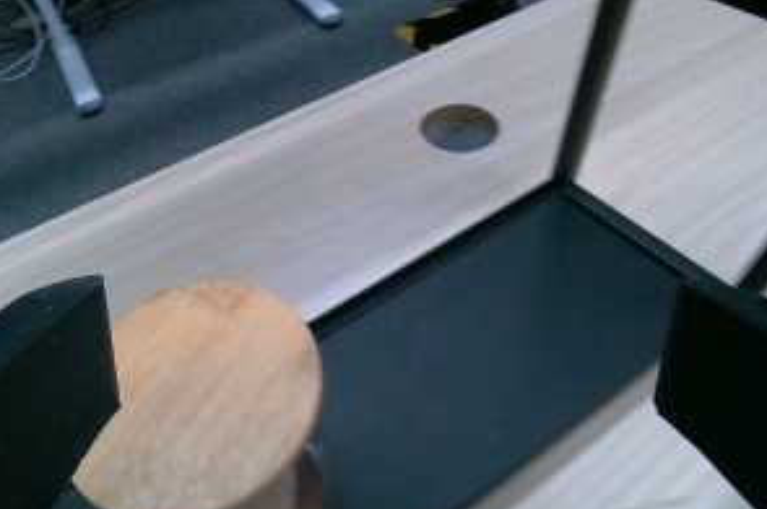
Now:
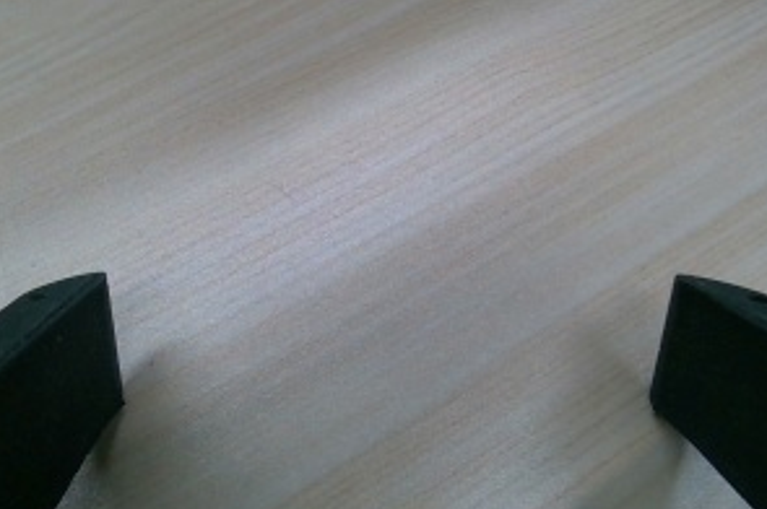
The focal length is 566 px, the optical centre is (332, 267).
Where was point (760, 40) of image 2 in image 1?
out of view
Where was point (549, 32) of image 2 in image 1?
out of view
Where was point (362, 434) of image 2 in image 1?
out of view
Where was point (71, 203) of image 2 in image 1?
out of view
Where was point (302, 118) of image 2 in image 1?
out of view
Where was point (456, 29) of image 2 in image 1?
out of view
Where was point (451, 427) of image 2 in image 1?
out of view
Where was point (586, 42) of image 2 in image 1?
out of view
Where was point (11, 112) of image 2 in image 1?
out of view
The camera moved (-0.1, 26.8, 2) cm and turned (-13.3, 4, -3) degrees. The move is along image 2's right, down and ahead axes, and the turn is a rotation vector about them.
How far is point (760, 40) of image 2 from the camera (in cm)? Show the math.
In image 1: out of view, so can't triangulate
Depth by eye: about 13.6 cm
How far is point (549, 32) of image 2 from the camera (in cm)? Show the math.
In image 1: out of view, so can't triangulate
Depth by eye: about 13.7 cm
